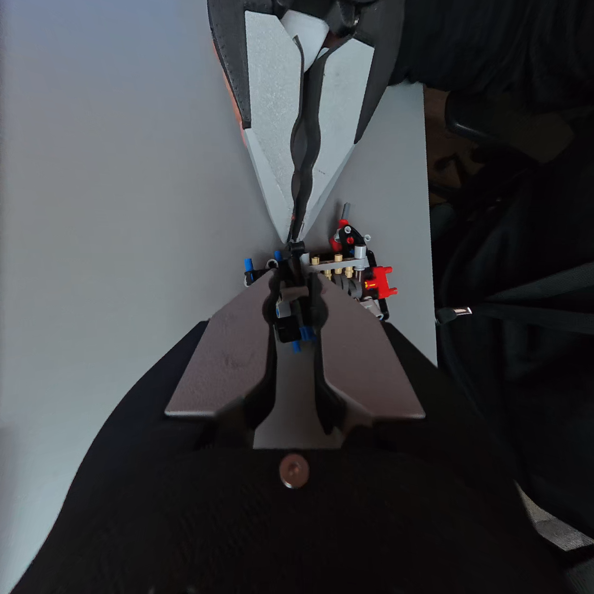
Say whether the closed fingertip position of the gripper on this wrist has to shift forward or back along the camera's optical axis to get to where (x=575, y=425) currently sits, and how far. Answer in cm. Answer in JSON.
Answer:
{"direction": "forward", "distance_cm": 2.3}

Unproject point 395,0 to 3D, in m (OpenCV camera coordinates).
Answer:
(0.046, -0.138, 0.116)

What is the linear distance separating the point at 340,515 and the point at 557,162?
334 mm

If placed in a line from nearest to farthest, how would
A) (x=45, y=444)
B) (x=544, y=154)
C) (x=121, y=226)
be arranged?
(x=45, y=444)
(x=121, y=226)
(x=544, y=154)

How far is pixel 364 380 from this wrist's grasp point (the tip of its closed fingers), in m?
0.091

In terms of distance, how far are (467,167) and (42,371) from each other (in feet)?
5.450

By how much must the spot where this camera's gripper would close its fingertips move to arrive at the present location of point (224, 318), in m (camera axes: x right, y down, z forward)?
(-0.028, 0.023, -0.056)

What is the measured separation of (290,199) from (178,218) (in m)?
0.079

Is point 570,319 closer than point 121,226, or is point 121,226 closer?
point 121,226

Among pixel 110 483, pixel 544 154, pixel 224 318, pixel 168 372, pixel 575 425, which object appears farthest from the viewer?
pixel 544 154

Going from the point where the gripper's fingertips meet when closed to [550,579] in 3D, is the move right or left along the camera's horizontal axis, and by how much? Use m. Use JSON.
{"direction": "right", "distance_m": 0.041}

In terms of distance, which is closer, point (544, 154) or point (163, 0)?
point (163, 0)

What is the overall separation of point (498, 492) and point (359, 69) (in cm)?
16.8

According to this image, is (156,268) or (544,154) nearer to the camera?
(156,268)

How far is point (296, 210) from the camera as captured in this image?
0.503 ft

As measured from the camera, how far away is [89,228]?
0.148 meters

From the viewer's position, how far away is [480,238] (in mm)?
269

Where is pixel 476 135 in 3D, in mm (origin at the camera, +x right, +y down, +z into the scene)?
(234, -211, 325)

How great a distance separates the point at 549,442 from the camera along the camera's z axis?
7.46 inches

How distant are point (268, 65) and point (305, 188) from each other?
5.6 centimetres

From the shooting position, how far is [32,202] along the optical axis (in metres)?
0.141

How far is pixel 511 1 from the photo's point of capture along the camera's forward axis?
0.205m

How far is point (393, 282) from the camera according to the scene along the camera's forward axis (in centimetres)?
21.1

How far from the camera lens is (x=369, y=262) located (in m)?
0.180

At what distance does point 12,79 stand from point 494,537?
0.286 meters

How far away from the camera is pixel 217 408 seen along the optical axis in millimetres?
65

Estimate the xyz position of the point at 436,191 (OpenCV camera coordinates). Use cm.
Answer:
(60.2, -45.5, 107.2)
